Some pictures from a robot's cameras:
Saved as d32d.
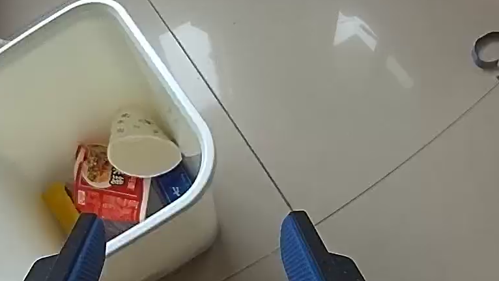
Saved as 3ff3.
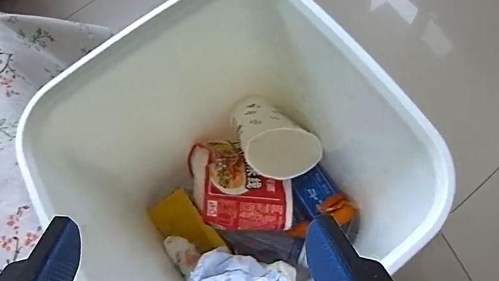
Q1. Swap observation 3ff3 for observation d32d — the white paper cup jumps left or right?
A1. left

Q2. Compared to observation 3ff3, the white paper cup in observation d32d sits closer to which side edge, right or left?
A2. left

